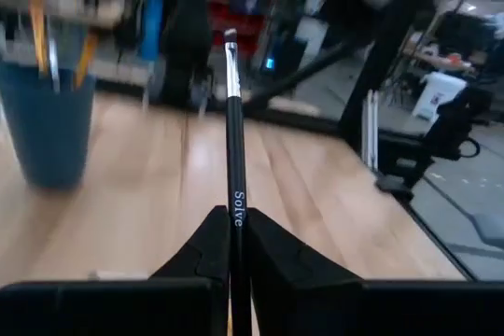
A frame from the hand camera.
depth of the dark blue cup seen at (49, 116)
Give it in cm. 26.5 centimeters
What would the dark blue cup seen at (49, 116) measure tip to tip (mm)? 111 millimeters
